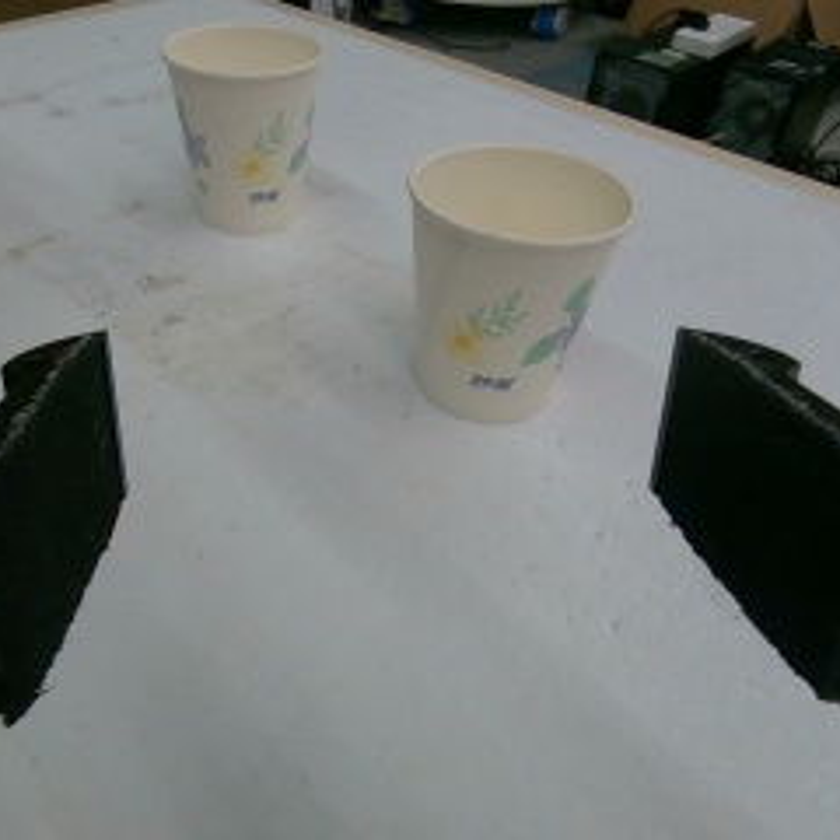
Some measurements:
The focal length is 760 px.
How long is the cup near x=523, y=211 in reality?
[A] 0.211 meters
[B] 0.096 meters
[B]
